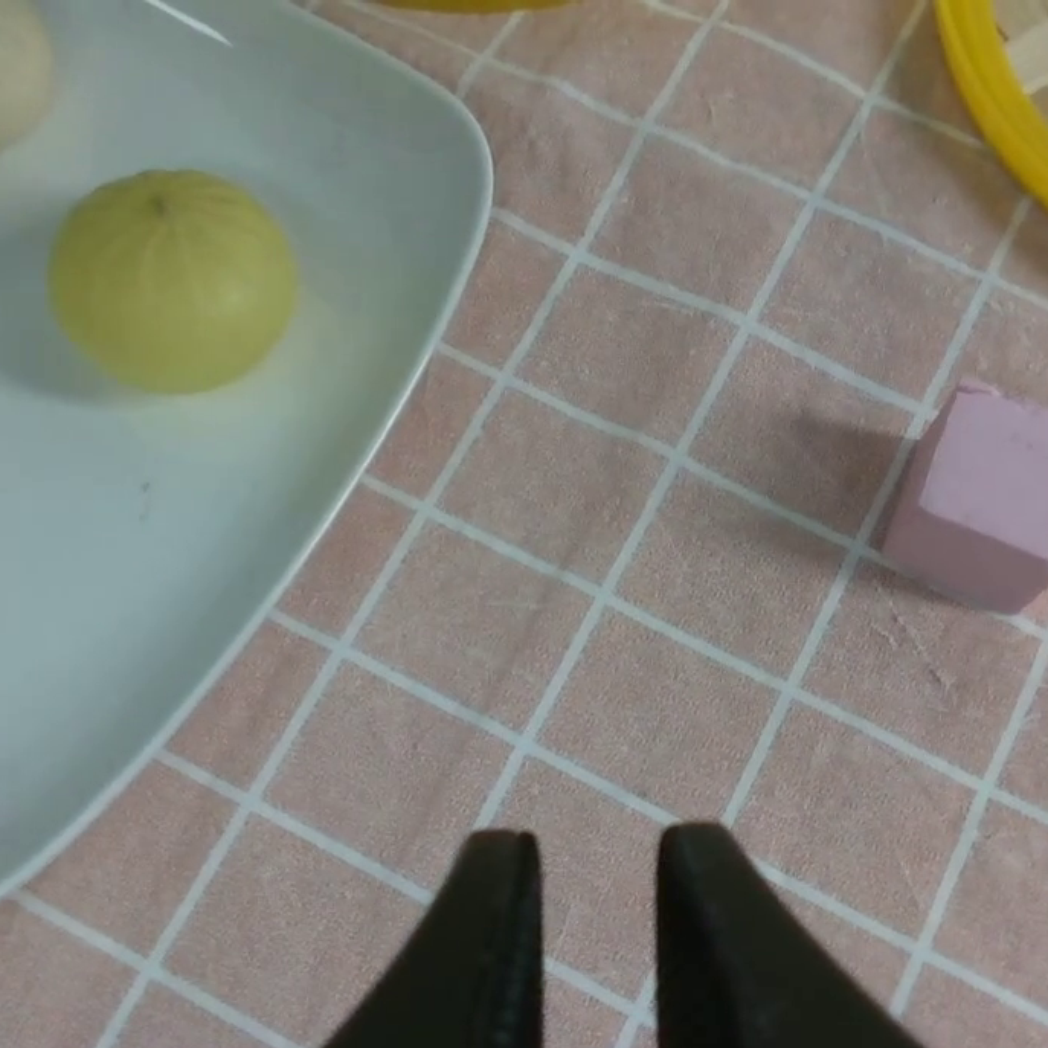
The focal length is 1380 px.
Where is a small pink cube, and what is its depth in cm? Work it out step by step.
Location: (999, 490)
Opposite edges: (960, 599), (1033, 405)
Apparent size = √((1033 - 960)² + (599 - 405)²) = 207 px
Physical size ≈ 4.7 cm
Distance from the camera = focal length × physical size / apparent size = 1380 × 4.7 / 207 = 31.3 cm
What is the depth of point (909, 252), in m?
0.36
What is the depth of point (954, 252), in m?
0.36
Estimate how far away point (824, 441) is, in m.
0.34
